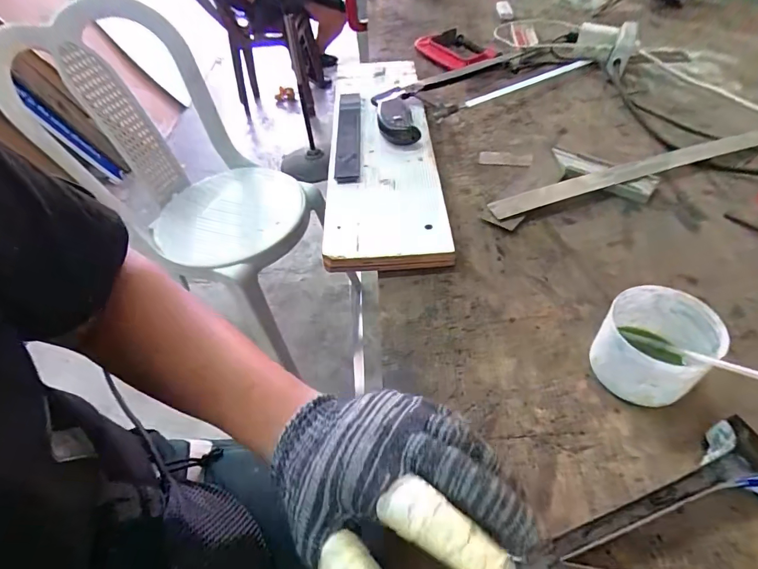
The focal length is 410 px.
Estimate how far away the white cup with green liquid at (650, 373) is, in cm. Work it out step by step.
Edge pixels: (607, 389), (698, 298)
Actual size: about 8.8 cm
Apparent size = sqrt((698 - 607)^2 + (389 - 298)^2) = 129 px
Distance = focal length * actual size / apparent size = 410 * 8.8 / 129 = 28.0 cm
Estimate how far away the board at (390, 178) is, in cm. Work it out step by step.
Edge pixels: (378, 61), (390, 270)
Actual size: about 25.6 cm
Apparent size = sqrt((390 - 378)^2 + (270 - 61)^2) = 209 px
Distance = focal length * actual size / apparent size = 410 * 25.6 / 209 = 50.2 cm
